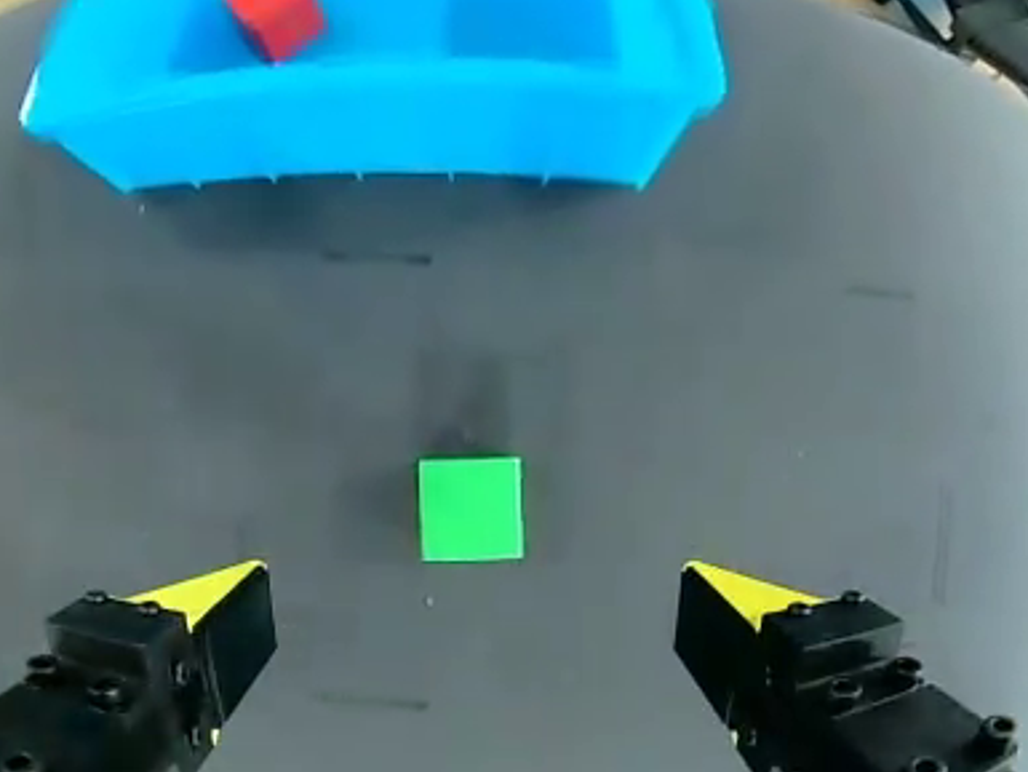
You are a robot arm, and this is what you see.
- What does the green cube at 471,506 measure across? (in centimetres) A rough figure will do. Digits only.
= 3
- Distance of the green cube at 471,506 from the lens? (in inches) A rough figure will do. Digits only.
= 6
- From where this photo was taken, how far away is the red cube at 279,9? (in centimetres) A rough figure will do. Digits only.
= 17
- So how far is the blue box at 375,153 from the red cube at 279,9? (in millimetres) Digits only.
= 79
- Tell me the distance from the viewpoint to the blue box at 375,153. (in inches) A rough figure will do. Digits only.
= 7
